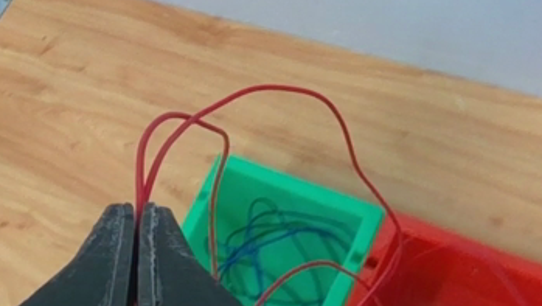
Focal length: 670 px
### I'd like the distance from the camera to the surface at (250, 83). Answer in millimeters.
589 millimeters from the camera.

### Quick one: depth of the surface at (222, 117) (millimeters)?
Somewhere near 582 millimeters.

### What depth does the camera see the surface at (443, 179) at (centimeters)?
About 50.7 centimeters from the camera.

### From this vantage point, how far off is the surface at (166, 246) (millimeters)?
The depth is 114 millimeters.

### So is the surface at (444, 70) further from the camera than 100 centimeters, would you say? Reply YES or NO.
NO

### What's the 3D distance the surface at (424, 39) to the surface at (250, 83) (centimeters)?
Around 15.0 centimeters.

